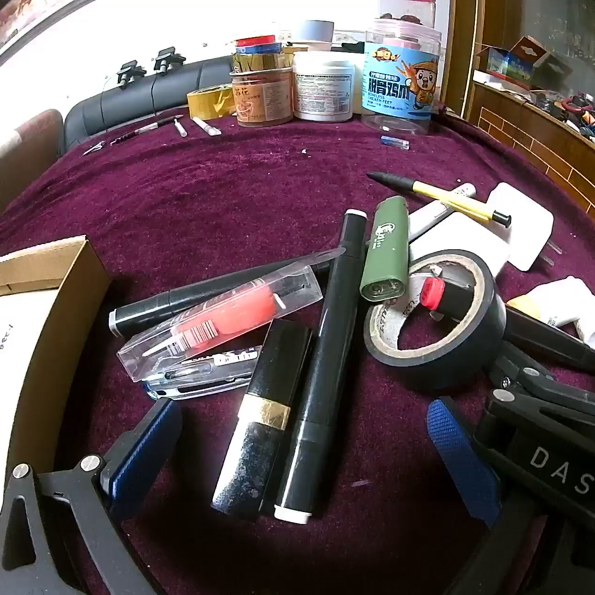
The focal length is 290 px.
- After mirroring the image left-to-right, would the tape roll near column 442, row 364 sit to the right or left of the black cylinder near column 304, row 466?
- left
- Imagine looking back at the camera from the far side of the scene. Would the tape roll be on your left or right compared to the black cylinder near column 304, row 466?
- left
